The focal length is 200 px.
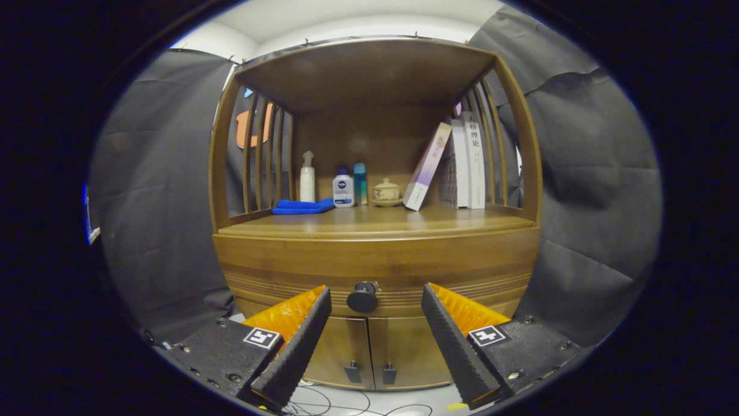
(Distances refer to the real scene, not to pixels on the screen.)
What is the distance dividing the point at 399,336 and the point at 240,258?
29.6cm

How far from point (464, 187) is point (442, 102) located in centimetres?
34.3

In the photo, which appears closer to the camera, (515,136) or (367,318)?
(367,318)

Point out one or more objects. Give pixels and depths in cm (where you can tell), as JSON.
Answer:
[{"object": "slim teal bottle", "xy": [360, 184], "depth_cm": 56.0}, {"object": "small dark handle", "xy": [352, 371]}, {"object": "white pump bottle", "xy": [307, 178], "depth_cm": 54.9}, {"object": "countertop", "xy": [377, 224]}, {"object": "small cream lidded jar", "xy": [387, 191], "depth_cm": 50.2}, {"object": "folded blue cloth", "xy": [301, 207], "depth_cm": 46.0}]

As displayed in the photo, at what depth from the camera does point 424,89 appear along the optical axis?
42.3cm

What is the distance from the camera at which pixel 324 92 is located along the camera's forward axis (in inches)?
16.90

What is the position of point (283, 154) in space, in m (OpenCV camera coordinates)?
(-0.268, -0.189, 0.538)

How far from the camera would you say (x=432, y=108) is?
53.3cm

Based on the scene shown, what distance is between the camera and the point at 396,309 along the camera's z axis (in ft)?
0.789

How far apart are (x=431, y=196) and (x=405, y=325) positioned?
1.429 ft

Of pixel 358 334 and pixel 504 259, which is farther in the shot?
pixel 358 334

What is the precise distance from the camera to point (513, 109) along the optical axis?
0.218 m

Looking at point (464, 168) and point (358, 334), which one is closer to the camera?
point (358, 334)

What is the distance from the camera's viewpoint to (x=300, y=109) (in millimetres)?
524

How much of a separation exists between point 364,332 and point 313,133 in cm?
62.6

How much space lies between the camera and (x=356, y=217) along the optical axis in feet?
1.223

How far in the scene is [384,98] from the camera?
491mm

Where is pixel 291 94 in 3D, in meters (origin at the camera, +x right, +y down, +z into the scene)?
(-0.216, -0.356, 0.408)
